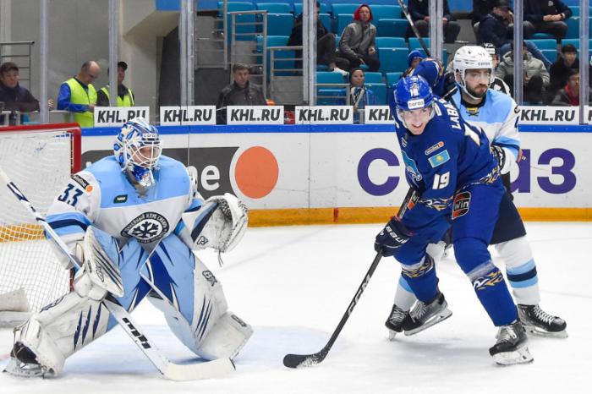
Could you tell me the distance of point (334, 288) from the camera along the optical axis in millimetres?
11090

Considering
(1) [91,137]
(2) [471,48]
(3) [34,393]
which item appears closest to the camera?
(3) [34,393]

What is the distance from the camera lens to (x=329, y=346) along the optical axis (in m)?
7.90

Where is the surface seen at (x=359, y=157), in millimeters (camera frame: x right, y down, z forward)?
(462, -288, 15747)

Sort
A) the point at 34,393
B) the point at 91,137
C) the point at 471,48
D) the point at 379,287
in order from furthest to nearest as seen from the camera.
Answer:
the point at 91,137 → the point at 379,287 → the point at 471,48 → the point at 34,393

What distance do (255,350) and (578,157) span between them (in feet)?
26.5

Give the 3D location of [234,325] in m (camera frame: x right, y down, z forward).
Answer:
(-0.23, 0.48, 8.03)

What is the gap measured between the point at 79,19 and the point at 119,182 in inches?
289

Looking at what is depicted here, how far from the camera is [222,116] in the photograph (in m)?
15.3

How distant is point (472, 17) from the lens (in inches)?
668

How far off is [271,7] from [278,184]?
1.72m

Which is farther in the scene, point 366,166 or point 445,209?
point 366,166

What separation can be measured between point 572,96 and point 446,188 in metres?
8.55

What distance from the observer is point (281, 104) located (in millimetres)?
15568

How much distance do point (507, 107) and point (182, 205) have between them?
2.00 meters

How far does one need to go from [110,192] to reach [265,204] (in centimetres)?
809

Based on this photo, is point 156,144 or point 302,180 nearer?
point 156,144

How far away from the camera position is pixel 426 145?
7.57m

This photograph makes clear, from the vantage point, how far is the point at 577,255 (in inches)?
509

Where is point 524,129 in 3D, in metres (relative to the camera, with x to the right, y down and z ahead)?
(1.69, -0.50, 15.91)

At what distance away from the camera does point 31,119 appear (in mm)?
14396

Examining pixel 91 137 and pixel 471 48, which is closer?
pixel 471 48

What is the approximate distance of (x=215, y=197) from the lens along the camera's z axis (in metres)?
7.95
